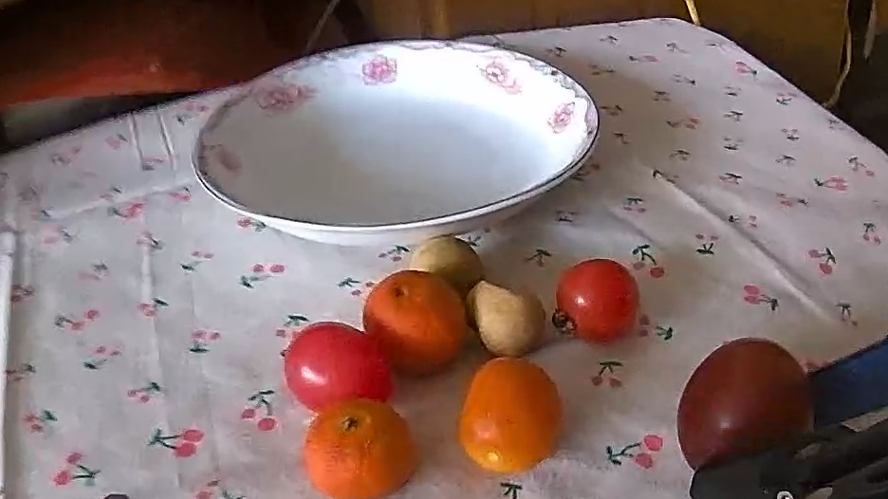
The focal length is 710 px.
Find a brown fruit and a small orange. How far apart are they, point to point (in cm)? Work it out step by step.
Brown fruit: pixel (745, 401), depth ≈ 16.6 cm
Small orange: pixel (512, 405), depth ≈ 19.1 cm
Offset across the image ≈ 6.0 cm
Depth offset = 19.1 - 16.6 = 2.5 cm
Straight-line distance = √(offset across the image² + depth offset²) = √(6.0² + 2.5²) = 6.5 cm
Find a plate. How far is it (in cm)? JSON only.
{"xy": [365, 144], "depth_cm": 34.2}
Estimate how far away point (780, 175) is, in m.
0.29
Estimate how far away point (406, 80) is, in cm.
36.7
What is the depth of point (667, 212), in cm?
27.9
